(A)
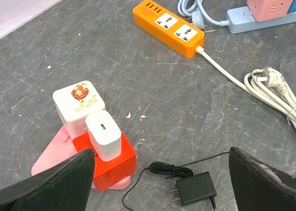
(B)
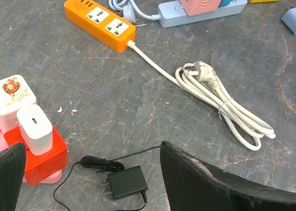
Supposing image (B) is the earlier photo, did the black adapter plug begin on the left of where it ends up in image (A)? Yes.
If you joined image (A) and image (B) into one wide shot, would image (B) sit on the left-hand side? No.
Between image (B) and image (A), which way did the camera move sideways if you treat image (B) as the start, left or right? Left.
